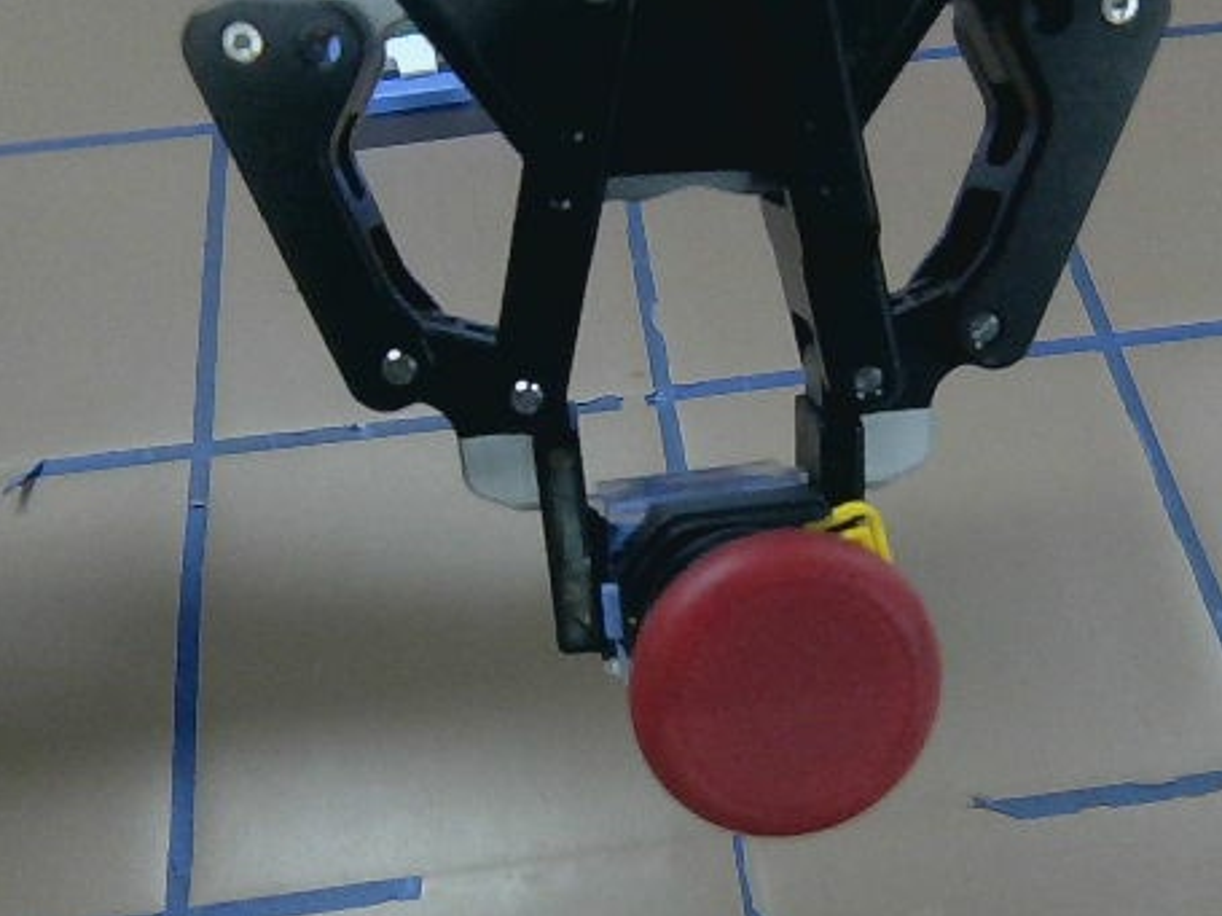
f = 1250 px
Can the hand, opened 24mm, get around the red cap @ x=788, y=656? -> No.
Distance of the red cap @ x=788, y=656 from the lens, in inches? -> 7.2in.
